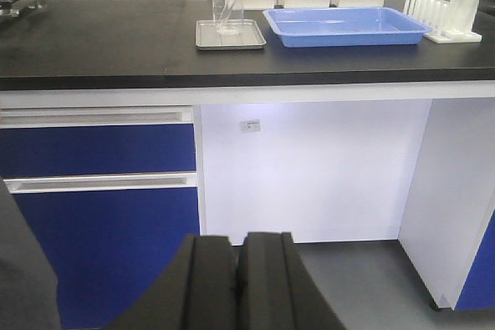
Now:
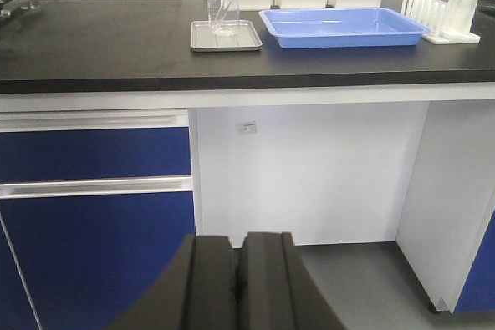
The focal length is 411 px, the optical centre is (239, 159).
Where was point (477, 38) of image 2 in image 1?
[479, 37]
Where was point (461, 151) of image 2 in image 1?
[463, 149]
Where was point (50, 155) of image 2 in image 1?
[58, 151]
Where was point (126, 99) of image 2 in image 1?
[132, 96]
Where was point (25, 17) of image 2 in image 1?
[33, 16]
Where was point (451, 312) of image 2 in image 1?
[453, 308]
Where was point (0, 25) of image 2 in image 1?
[9, 24]
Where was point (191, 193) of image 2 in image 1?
[195, 189]
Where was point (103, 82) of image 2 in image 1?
[110, 79]
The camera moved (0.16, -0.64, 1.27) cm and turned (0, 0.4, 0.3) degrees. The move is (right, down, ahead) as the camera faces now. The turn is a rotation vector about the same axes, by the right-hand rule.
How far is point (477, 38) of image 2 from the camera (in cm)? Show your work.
Match in image 1: (479, 37)
Lens distortion: small
Without the rotation = (479, 37) rotated by (0, -0.4, -0.3) degrees = (475, 36)
Shift in x = 475 - 477 = -2 px, too small to triangulate
Depth by eye ~ 87.3 cm
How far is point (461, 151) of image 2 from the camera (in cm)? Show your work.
Match in image 1: (463, 149)
Lens distortion: small
Without the rotation = (463, 149) rotated by (0, -0.4, -0.3) degrees = (459, 148)
Shift in y = 148 - 151 = -3 px, too small to triangulate
Depth by eye ~ 100.0 cm
